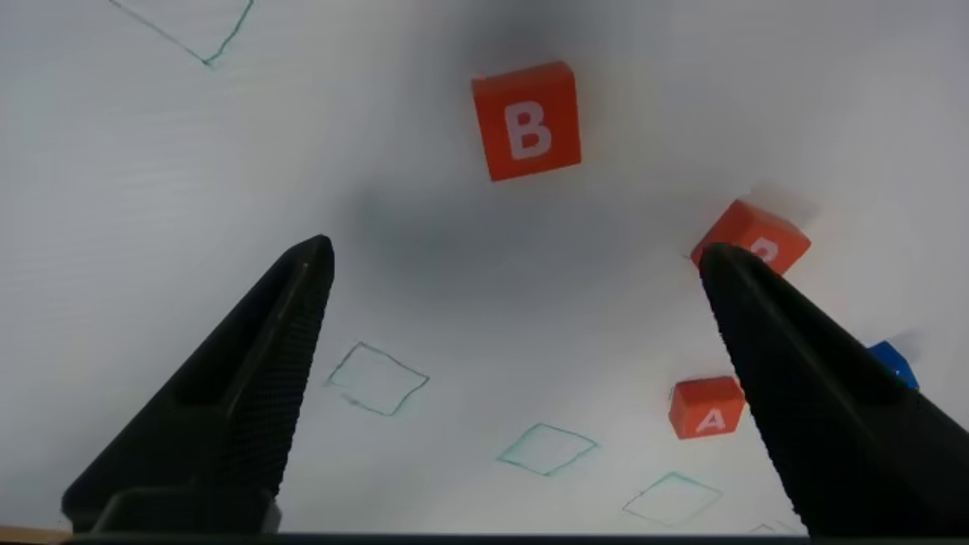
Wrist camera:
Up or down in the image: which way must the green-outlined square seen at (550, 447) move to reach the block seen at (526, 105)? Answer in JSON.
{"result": "up"}
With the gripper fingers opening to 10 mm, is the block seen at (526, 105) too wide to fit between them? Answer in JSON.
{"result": true}
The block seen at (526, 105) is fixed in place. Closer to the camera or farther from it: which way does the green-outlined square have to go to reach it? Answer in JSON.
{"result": "closer"}
